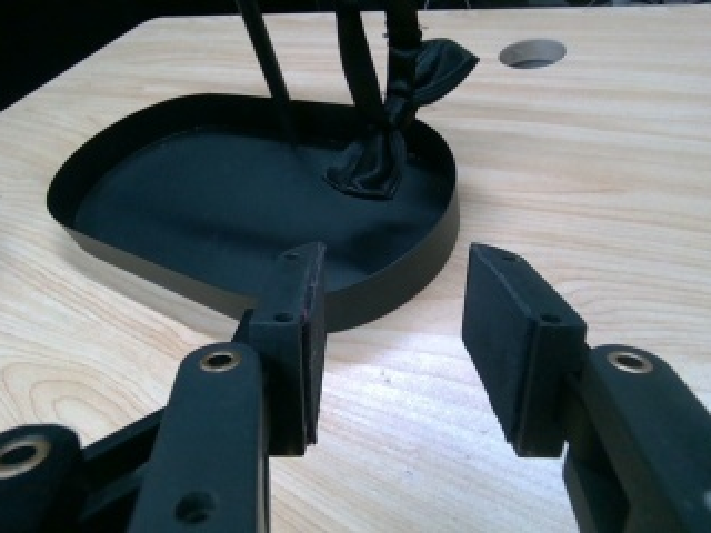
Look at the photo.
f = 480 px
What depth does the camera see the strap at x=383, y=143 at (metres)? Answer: 0.238 metres.
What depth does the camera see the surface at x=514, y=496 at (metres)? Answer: 0.167 metres.
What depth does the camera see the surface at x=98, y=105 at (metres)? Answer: 0.497 metres.
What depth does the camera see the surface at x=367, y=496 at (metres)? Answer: 0.178 metres.
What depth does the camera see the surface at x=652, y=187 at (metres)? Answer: 0.251 metres.
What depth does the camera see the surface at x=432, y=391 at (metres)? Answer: 0.201 metres.
